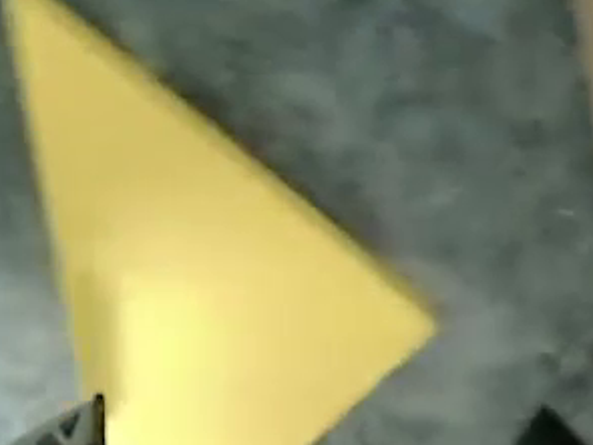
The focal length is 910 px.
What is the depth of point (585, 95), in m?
0.112
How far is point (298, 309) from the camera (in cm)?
11.9
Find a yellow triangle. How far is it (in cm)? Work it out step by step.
Position in the image: (234, 323)
Edge pixels: (65, 294), (351, 241)
Apparent size = √((351 - 65)² + (294 - 241)²) = 291 px
Real size ≈ 3.8 cm
Distance from the camera = focal length × real size / apparent size = 910 × 3.8 / 291 = 11.9 cm
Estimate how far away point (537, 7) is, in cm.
10.6
